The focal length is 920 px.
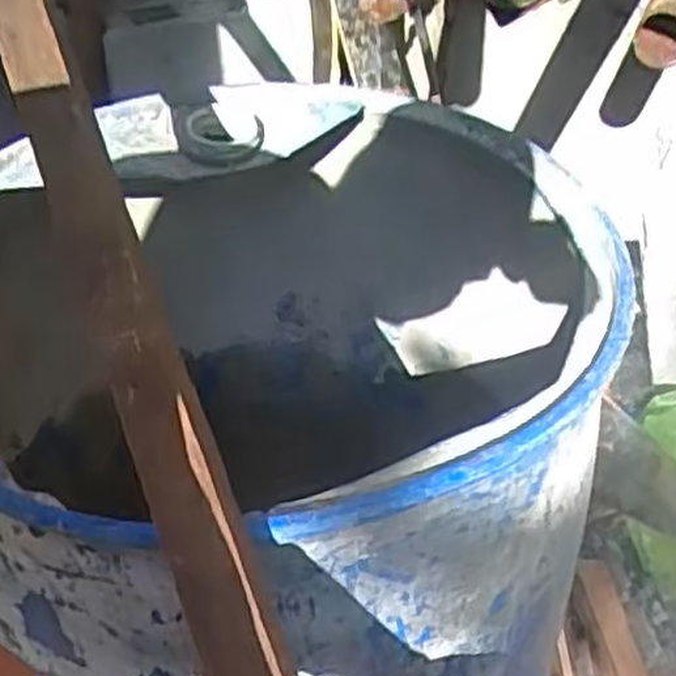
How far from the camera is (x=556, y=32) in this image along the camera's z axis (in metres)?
1.18

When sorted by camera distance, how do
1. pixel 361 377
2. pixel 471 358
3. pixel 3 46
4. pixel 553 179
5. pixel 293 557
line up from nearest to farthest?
pixel 293 557, pixel 3 46, pixel 553 179, pixel 471 358, pixel 361 377

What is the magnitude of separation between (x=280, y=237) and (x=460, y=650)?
543 mm

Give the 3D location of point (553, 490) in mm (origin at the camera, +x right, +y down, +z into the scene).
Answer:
(152, 108, 645)

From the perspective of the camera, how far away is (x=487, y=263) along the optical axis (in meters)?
0.94

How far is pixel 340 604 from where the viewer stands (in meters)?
0.57

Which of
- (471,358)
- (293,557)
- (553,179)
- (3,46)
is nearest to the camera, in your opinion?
(293,557)

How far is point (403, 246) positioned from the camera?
1.01m

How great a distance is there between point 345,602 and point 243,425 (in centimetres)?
67.5

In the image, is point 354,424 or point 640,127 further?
point 354,424

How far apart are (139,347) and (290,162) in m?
0.47

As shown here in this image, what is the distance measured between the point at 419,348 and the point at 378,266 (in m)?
0.12

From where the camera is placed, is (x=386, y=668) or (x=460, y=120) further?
(x=460, y=120)

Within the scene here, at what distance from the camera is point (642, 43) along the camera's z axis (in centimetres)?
78.6

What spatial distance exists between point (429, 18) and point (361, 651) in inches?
39.02

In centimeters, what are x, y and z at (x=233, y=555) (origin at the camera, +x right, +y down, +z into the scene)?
(-5.1, 10.6, 44.9)

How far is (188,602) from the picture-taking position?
455mm

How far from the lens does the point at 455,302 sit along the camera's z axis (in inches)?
40.00

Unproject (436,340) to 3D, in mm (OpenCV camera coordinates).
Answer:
(114, 3, 1075)

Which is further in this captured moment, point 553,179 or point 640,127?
point 640,127

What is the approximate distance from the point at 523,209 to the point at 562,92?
0.42 meters

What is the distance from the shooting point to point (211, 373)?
3.915ft

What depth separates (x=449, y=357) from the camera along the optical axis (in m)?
1.08
